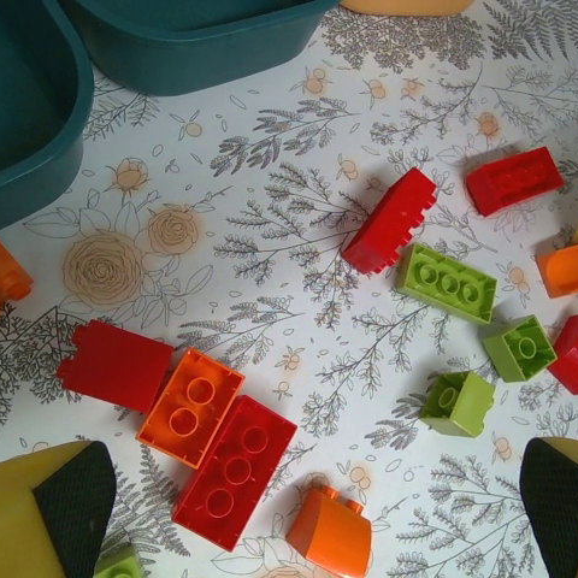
(1) Poking the green brick near (456, 402) so it moves toward the image's vertical centre line: right or left side?
Solution: right
(2) Would nudging the orange wedge brick near (330, 532) leftward in the camera's view give it more room from the green brick near (456, 402)?
Solution: yes
(3) Would moving the orange wedge brick near (330, 532) a bit to the right, as the camera sees it, bring it sideways closer to the long red brick near (235, 472)?
Solution: no
